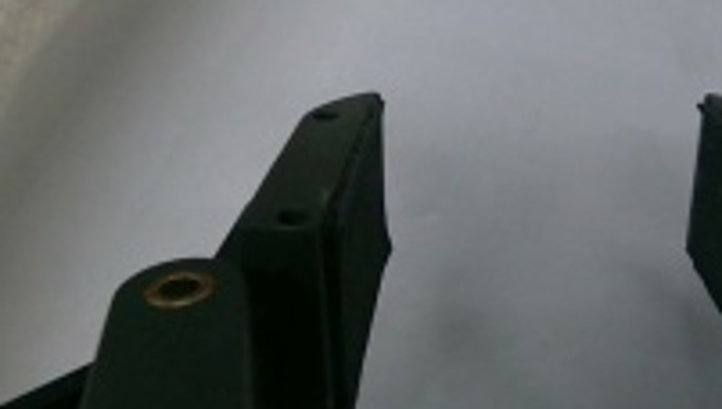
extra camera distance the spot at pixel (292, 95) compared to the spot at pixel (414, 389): 31 mm
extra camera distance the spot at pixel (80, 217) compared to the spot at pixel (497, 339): 28 mm
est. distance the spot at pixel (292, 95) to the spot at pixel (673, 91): 69 mm
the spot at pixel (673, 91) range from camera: 128 mm
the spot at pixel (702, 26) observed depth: 133 mm
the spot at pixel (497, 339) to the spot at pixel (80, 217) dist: 76 mm
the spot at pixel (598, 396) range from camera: 108 mm
